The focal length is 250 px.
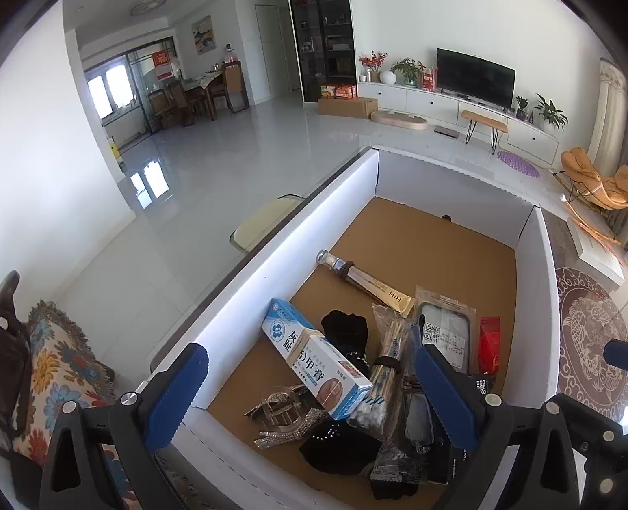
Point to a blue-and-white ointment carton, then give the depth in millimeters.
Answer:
(315, 359), 202 millimeters

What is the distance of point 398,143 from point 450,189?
6.244 ft

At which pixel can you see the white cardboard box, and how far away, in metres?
(348, 184), 0.332 metres

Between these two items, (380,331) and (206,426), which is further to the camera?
(380,331)

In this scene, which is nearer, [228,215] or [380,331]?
[380,331]

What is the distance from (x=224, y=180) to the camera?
1747 mm

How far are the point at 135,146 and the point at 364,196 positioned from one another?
4686 mm

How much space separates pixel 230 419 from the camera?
0.208 meters

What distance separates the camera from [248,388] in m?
0.232

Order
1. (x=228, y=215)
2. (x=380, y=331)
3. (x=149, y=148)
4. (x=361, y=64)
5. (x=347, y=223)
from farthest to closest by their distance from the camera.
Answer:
(x=149, y=148)
(x=361, y=64)
(x=228, y=215)
(x=347, y=223)
(x=380, y=331)

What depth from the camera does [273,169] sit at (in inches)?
69.68

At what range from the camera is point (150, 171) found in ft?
7.294

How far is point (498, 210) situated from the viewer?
325mm

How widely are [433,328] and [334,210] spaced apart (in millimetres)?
191

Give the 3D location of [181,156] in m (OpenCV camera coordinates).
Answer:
(-1.458, -1.134, 2.364)

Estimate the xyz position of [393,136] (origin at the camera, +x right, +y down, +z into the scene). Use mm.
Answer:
(744, -1121, 2074)

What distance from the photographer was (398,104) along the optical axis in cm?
238.2

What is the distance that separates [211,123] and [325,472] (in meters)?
4.045

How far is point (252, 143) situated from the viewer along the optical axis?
87.82 inches
